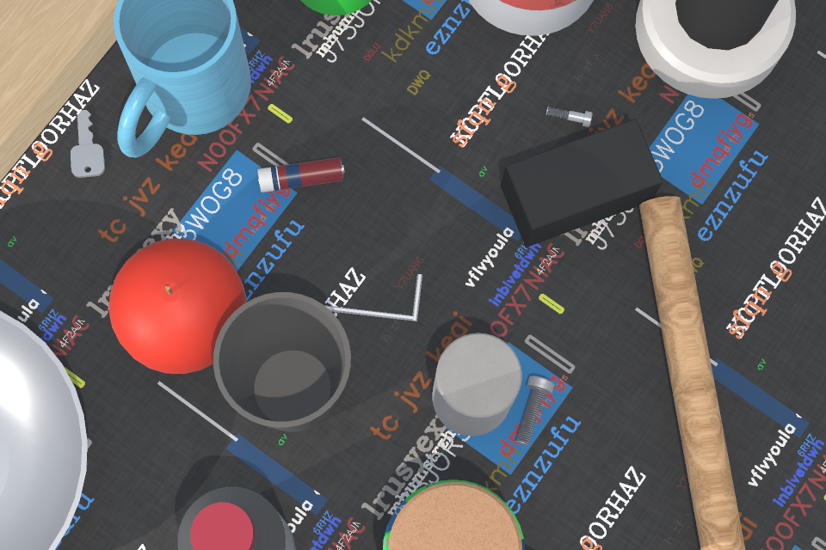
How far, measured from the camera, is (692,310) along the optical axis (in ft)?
3.008

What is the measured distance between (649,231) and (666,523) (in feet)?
0.558

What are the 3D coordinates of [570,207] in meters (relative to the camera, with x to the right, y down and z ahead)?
(0.091, -0.039, 0.911)

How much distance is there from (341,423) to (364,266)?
0.095 metres

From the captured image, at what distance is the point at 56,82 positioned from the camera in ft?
6.060

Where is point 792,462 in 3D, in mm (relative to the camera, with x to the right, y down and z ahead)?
(220, 109, 922)

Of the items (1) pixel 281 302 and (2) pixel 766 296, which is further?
(2) pixel 766 296

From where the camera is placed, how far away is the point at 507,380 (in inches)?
33.53

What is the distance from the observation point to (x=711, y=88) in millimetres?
953

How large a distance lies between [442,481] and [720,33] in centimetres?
31.0

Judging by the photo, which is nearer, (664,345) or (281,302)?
(281,302)

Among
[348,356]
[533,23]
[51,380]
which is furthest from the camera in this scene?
[533,23]

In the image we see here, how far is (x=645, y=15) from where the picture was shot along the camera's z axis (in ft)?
3.116

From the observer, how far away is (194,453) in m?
0.918

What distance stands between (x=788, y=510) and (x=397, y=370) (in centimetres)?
24.0

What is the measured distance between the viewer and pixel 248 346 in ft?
2.896

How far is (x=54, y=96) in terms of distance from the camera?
1.843 meters
